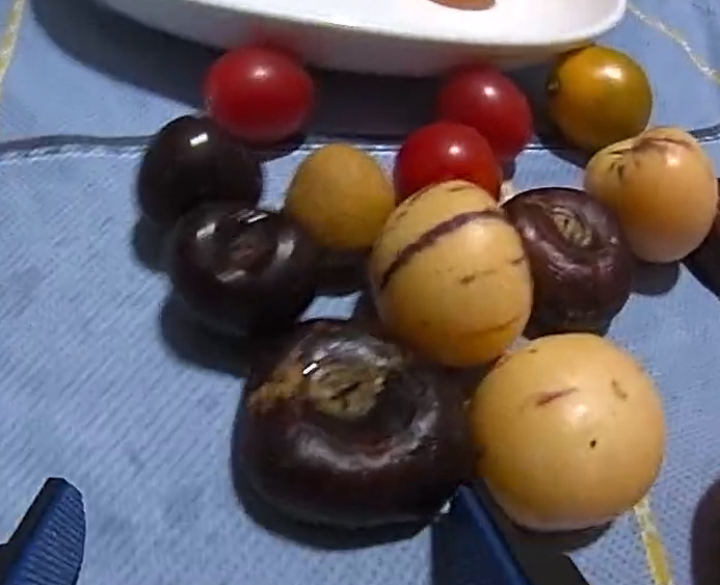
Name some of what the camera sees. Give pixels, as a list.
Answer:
- large dark purple-brown water chestnut [347,421]

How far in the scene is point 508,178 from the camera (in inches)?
7.70

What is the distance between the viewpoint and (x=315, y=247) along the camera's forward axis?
131 millimetres

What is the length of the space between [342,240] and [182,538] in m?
0.072

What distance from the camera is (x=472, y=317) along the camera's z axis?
0.404 feet

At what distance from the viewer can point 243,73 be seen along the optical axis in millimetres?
166

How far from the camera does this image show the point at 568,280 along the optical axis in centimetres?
15.1

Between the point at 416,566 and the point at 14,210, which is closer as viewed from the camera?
the point at 416,566

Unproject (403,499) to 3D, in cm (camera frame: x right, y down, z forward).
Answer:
(0.9, 3.7, 11.1)

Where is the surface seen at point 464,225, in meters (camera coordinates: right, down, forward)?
(0.021, -0.013, 0.124)

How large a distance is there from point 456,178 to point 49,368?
0.347 ft

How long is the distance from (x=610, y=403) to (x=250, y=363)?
7.7 centimetres

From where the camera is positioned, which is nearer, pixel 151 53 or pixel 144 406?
pixel 144 406

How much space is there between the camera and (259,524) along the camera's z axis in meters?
0.119

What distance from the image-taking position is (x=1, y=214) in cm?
15.2

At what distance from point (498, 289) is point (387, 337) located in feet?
0.079

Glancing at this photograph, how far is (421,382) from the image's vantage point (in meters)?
0.122

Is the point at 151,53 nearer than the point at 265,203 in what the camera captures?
No
